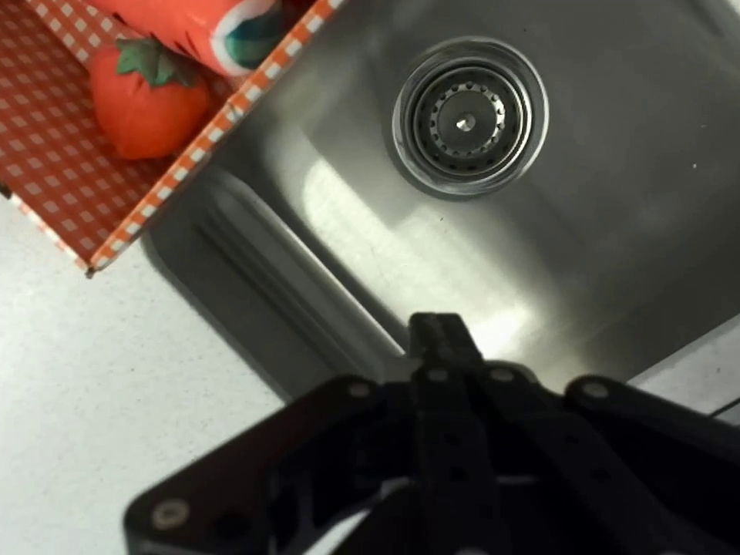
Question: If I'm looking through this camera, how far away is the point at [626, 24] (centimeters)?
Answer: 26.8 centimeters

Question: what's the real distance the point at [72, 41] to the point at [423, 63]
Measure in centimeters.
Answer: 18.7 centimeters

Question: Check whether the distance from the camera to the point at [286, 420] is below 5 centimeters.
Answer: no

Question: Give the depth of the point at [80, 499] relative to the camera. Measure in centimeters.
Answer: 40.4 centimeters

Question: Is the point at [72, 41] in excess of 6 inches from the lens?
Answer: yes

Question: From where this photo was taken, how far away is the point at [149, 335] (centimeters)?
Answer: 35.3 centimeters

